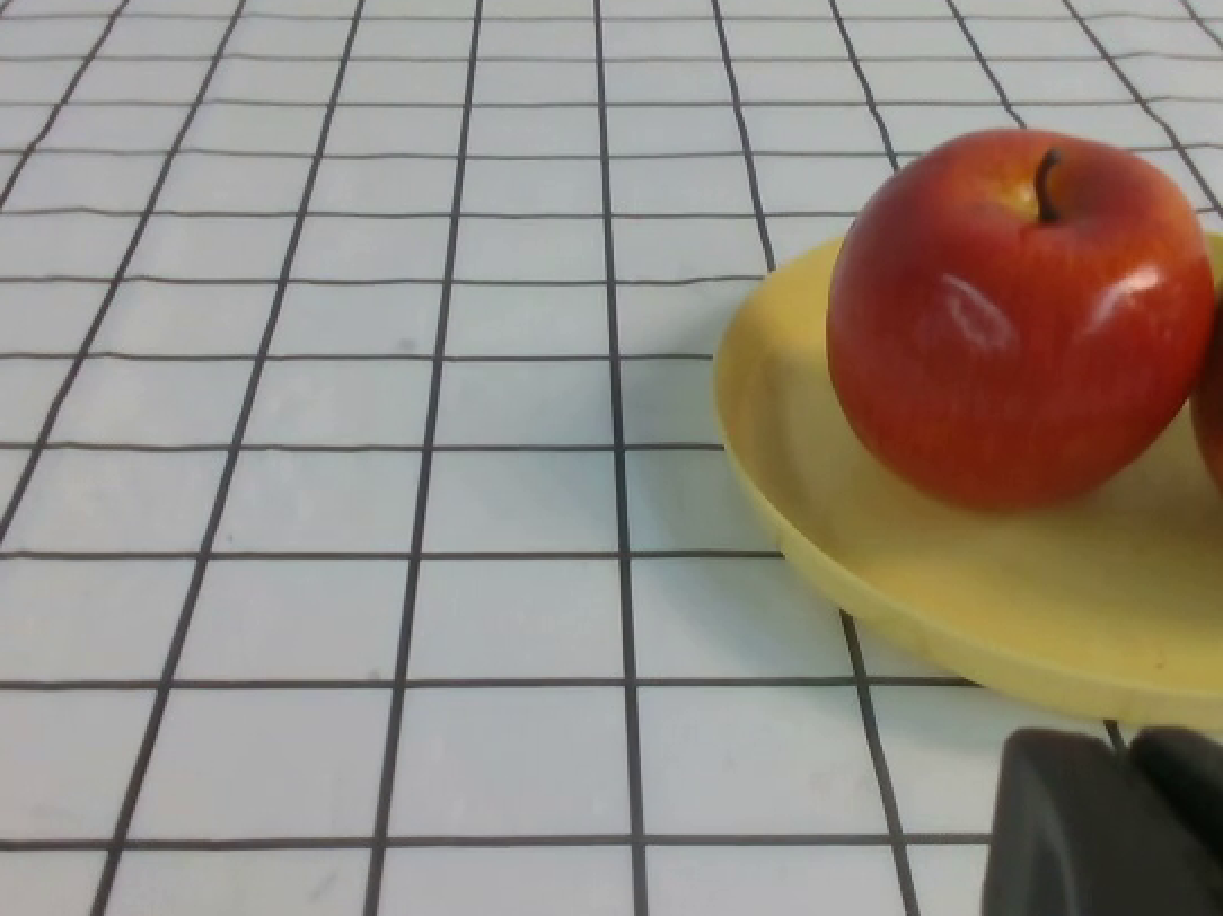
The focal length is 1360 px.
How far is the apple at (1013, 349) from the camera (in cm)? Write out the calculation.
Physical span ~ 8.1 cm
Endpoints: (987, 508), (1049, 132)
Span in pixels = sqrt((1049 - 987)**2 + (508 - 132)**2) = 381 px
Depth = focal length * physical span / span in pixels = 1360 * 8.1 / 381 = 28.9 cm
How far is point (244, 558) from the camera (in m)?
0.312
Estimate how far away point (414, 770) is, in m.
0.266
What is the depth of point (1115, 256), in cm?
26.5
